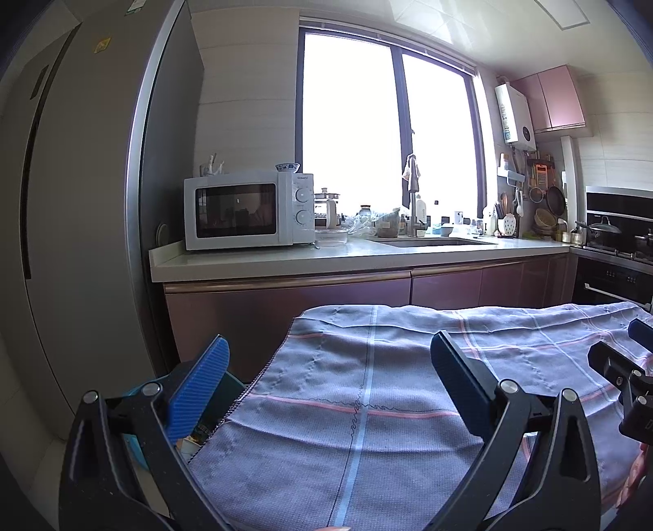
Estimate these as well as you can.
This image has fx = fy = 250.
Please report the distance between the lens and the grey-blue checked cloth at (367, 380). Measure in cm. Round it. It's 28 centimetres away.
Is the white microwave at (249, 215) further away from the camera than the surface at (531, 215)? no
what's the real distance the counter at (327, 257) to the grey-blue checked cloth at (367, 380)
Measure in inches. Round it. Approximately 17 inches.
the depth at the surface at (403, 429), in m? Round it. Depth: 0.19 metres.
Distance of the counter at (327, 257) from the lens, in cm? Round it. Somewhere near 67 centimetres.
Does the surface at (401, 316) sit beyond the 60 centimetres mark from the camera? no
